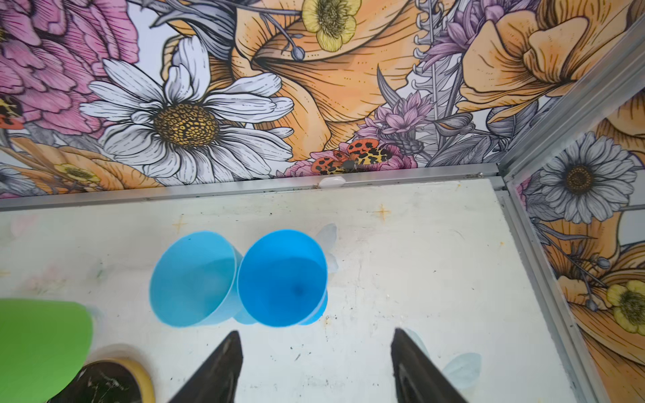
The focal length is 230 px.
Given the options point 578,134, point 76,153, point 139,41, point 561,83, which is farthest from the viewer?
point 76,153

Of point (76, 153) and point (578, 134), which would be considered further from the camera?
point (76, 153)

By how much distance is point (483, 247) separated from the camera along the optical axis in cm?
36.5

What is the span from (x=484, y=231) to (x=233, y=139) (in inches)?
17.39

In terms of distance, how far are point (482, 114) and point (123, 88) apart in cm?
50.6

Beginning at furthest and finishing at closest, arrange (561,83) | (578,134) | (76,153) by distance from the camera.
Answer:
(76,153), (578,134), (561,83)

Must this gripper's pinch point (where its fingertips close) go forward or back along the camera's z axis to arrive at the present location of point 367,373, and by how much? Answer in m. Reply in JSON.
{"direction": "forward", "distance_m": 0.215}

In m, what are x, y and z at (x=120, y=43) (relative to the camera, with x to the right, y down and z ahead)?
(-0.214, -0.175, 0.248)

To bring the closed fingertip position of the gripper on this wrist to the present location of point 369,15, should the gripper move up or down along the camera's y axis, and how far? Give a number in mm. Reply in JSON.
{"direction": "up", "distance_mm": 240}

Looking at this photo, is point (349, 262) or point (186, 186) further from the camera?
point (186, 186)

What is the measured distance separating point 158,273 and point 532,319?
480mm

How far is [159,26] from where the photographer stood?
0.235 meters

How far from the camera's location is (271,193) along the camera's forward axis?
43.5 cm

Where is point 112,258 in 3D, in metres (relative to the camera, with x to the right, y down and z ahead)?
(-0.367, 0.075, 0.407)

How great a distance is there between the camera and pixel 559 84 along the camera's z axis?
0.306 m

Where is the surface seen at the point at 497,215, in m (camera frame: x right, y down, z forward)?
(0.309, 0.004, 0.384)

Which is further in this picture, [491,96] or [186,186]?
[186,186]

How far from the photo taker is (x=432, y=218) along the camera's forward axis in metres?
0.391

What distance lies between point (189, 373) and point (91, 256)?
11.19 inches

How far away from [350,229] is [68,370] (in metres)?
0.355

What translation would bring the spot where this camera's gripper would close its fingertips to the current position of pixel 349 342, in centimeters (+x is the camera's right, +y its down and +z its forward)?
(4.9, 12.3, 23.1)

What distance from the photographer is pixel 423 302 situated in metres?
0.339

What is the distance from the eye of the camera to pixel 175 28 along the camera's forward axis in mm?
237

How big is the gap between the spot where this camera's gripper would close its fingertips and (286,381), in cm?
27.7

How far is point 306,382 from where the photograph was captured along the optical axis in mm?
310

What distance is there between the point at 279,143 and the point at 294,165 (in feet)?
0.202

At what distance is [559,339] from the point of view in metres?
0.325
